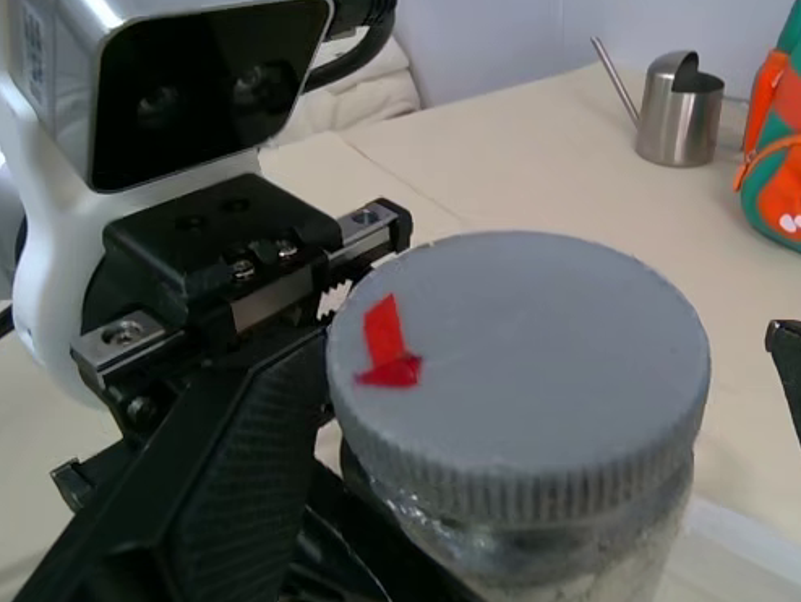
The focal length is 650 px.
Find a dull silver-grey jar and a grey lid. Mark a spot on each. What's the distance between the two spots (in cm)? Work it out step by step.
Dull silver-grey jar: at (529, 458), depth ≈ 6.9 cm
Grey lid: at (553, 406), depth ≈ 7.5 cm
Offset in the image plane ≈ 0.6 cm
Depth offset = 7.5 − 6.9 = 0.6 cm
Straight-line distance = √(offset in the image plane² + depth offset²) = √(0.6² + 0.6²) = 0.8 cm
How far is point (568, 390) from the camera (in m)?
0.08
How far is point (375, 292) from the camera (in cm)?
9.6
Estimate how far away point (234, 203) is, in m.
0.14
